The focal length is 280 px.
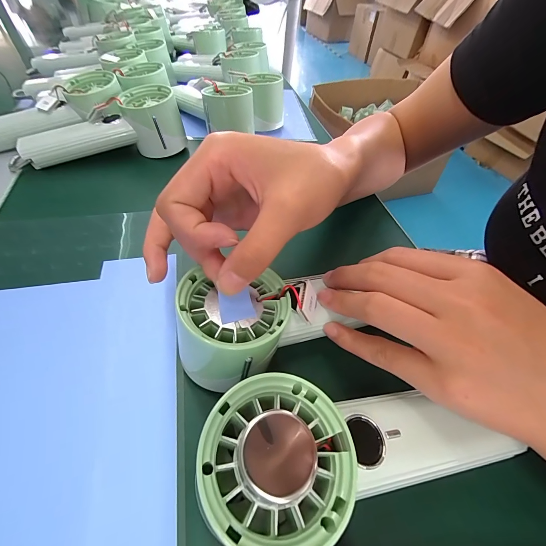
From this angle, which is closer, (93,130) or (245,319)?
(245,319)

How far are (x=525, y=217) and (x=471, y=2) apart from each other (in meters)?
2.19

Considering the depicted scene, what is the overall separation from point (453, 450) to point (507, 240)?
180 mm

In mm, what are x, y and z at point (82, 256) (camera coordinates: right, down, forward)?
(-167, -14, 245)

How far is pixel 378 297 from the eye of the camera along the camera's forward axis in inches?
5.72

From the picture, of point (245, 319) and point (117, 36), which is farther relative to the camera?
point (117, 36)

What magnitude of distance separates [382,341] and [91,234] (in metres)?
0.27

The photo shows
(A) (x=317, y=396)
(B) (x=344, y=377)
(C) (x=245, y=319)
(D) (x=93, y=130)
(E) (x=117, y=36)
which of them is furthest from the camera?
(E) (x=117, y=36)

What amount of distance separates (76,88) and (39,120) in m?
0.06

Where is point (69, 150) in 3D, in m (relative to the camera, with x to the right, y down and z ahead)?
(-0.229, -0.138, 0.314)

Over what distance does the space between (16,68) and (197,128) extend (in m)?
1.14

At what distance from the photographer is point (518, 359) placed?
12.7 cm

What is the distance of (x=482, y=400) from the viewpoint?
0.13 metres

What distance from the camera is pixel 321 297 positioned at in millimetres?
183

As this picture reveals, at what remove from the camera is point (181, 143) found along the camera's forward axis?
0.35 metres

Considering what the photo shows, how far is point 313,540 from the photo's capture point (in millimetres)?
98

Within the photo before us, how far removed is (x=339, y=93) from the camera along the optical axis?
148.9 cm

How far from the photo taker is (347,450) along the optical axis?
11.9 centimetres

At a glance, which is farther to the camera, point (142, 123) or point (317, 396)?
point (142, 123)

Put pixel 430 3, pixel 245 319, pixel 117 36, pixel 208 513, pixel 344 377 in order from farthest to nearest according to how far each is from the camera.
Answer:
pixel 430 3 > pixel 117 36 > pixel 344 377 > pixel 245 319 > pixel 208 513

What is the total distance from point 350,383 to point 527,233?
0.562ft

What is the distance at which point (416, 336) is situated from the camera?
0.14 metres

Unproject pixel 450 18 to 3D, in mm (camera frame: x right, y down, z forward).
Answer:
(1025, -1471, 1613)
